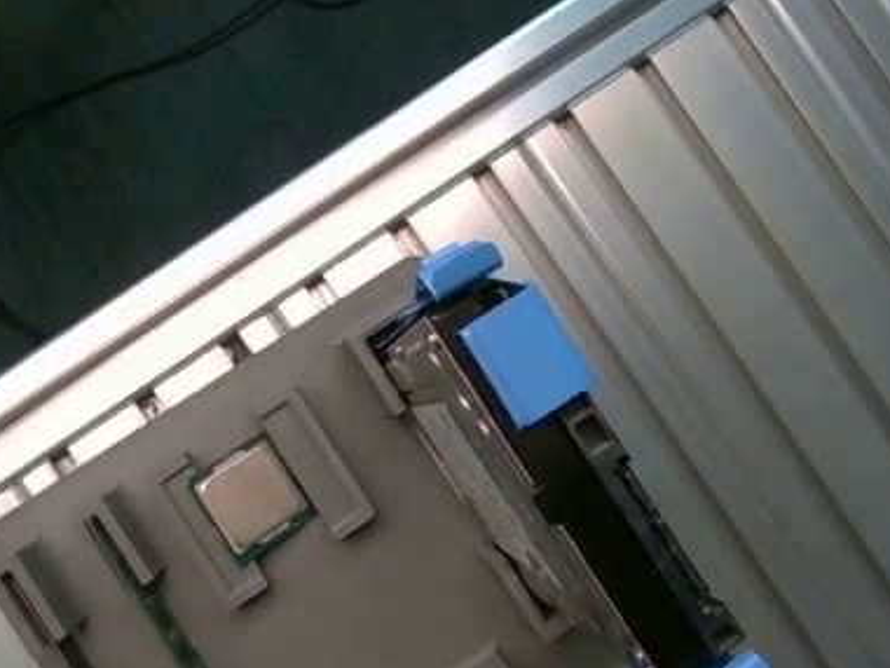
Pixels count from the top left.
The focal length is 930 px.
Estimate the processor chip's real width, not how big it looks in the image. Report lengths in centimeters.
3.2 centimeters.

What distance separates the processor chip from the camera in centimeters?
34.3 centimeters.

